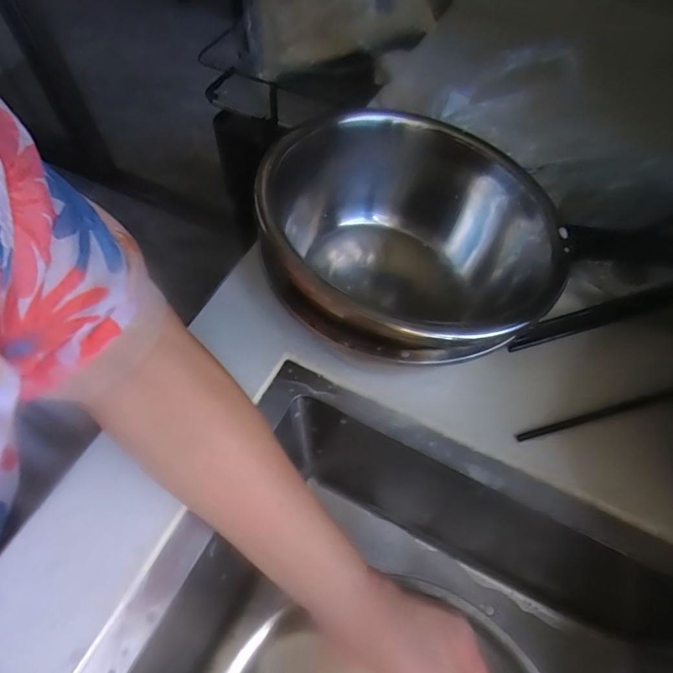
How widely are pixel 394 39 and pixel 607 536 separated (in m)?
0.63

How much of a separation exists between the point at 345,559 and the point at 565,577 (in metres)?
0.29

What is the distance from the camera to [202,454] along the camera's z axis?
255 millimetres

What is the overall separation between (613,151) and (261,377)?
0.40 meters

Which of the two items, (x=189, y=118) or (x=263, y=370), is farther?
(x=189, y=118)

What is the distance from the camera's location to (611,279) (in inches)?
15.43

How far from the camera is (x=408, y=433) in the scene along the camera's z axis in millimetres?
335

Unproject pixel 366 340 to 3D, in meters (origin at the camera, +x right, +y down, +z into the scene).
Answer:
(0.018, 0.002, 0.270)

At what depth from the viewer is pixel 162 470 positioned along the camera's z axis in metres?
0.27

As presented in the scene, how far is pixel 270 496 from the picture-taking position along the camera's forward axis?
260 millimetres

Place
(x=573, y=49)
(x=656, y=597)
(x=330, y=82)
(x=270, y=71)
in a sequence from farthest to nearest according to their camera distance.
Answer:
(x=270, y=71), (x=330, y=82), (x=573, y=49), (x=656, y=597)

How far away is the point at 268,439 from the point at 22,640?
179mm

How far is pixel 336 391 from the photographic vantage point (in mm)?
354

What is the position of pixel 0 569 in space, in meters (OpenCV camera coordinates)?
(-0.207, 0.143, 0.281)

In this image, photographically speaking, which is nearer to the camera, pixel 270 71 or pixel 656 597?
pixel 656 597

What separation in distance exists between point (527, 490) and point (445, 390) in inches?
3.44

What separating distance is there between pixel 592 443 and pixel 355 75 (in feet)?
1.65

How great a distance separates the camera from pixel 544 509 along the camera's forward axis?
312 millimetres

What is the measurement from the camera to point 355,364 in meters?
0.36

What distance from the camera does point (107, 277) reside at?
223 mm

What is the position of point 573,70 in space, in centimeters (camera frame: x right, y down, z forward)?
(25.1, -28.3, 48.5)

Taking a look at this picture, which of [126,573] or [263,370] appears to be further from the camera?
[263,370]

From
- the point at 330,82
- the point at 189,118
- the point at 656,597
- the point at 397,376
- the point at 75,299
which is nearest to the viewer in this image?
the point at 75,299
